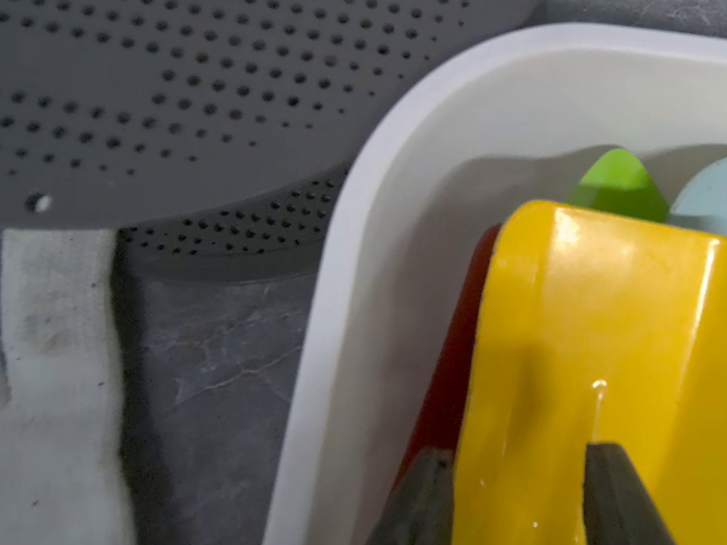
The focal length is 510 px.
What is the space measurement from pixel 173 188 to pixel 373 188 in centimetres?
3.5

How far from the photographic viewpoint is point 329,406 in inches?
3.52

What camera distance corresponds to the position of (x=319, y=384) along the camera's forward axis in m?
0.090

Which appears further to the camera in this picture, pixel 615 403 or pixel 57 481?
pixel 57 481

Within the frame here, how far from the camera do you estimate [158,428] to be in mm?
163

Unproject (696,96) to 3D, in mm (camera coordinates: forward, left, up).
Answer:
(94, -72, 35)

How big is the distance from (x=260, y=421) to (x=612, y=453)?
9.9 centimetres

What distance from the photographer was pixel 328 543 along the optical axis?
0.096 meters

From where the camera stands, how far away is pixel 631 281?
10.0 centimetres

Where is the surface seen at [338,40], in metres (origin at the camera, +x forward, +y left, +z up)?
(0.104, 0.005, 0.044)

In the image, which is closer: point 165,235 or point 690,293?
point 690,293

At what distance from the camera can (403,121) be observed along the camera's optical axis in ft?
0.309

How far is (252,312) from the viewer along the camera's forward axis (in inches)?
6.46

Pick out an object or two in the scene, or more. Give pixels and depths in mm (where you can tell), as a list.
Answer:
- red blade (452, 348)
- grey perforated disc (89, 23): 109 mm
- yellow shovel (628, 341): 102 mm
- storage box (564, 63): 93 mm

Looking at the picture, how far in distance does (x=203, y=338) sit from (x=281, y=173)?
7.8 cm

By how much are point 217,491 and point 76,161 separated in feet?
0.292

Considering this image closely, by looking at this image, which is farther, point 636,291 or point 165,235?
point 165,235

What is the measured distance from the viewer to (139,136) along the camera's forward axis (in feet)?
0.341
